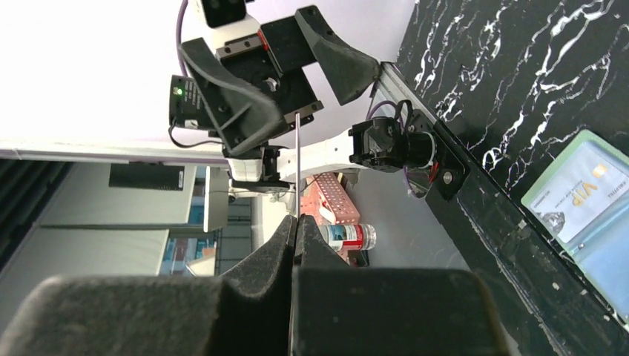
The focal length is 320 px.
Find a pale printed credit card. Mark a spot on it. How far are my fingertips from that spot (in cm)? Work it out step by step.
Where the fingertips would meet: pixel (298, 219), depth: about 14.9 cm
Pale printed credit card: pixel (586, 185), depth: about 30.8 cm
Ahead = object depth - fingertip depth = 30.8 - 14.9 = 15.9 cm
Right of the fingertips: about 27.1 cm
Down from the fingertips: about -1.3 cm
Total distance = sqrt(ahead^2 + right^2 + down^2) = sqrt(15.9^2 + 27.1^2 + (-1.3)^2) = 31.4 cm
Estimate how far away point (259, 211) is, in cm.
300.2
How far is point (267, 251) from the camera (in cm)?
9.5
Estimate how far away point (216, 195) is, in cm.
109.2
